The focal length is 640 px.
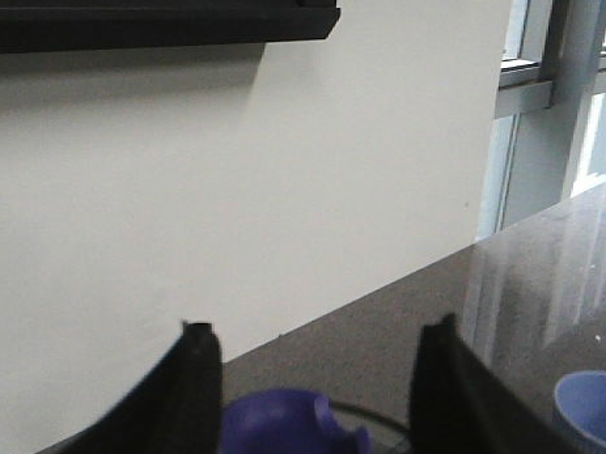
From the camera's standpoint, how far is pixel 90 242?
1.525ft

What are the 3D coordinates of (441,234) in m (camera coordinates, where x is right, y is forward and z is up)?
(0.177, 0.821, -0.010)

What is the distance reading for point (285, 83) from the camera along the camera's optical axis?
54.2 cm

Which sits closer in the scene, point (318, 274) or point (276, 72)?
point (276, 72)

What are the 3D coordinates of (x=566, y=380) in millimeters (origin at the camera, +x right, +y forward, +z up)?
(180, 446, -104)

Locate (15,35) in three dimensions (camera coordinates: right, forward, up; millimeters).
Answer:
(-141, 318, 94)

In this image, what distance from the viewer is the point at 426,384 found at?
4.03 inches

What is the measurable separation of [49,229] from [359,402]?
11.54 inches

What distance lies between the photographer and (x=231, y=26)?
0.404 meters

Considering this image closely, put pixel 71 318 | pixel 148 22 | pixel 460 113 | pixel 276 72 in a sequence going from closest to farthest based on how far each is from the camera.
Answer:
pixel 148 22 < pixel 71 318 < pixel 276 72 < pixel 460 113

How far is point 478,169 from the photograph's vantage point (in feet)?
2.726

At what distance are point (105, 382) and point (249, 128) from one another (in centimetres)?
22.9

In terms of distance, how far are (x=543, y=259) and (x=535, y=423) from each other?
0.815 metres

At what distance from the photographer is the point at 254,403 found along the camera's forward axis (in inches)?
10.29

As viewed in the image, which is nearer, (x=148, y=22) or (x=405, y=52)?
(x=148, y=22)

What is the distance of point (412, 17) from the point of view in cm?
62.5

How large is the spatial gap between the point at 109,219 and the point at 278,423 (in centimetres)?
25.8

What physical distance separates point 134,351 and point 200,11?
279 mm

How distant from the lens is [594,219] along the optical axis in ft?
3.228

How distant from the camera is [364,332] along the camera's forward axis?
66.0cm

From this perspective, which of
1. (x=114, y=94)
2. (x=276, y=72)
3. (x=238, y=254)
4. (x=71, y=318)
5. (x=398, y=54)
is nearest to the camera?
(x=114, y=94)

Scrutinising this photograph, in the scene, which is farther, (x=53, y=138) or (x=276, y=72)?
(x=276, y=72)

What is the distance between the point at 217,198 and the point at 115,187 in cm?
9.4
